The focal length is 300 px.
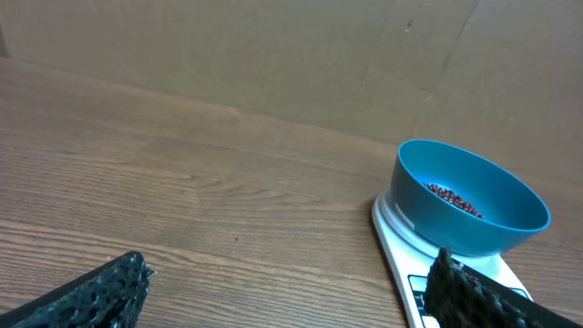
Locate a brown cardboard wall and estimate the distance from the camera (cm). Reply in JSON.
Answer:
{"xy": [291, 55], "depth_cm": 55.3}

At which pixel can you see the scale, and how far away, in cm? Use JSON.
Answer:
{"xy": [401, 246], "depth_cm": 33.2}

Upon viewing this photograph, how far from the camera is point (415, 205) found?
31.1 centimetres

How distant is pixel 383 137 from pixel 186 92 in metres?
0.42

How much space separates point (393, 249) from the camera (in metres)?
0.33

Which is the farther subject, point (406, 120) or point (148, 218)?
point (406, 120)

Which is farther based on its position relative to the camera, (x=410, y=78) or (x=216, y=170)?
(x=410, y=78)

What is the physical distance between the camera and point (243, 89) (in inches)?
23.12

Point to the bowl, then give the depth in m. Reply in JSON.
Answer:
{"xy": [469, 199], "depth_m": 0.405}

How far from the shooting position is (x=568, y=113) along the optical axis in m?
0.62

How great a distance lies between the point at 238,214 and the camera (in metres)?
0.35

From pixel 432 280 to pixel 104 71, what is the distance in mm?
662

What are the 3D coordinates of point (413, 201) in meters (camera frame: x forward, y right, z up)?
(0.314, 0.128, -0.039)

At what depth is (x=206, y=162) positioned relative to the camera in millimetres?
421

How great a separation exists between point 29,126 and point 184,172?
0.22 m

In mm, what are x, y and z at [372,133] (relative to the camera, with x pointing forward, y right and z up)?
(640, 172, 68)

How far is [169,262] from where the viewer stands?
27.3 centimetres

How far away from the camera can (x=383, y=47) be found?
0.55 meters

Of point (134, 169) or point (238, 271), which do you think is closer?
point (238, 271)

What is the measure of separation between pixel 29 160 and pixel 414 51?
2.005 feet
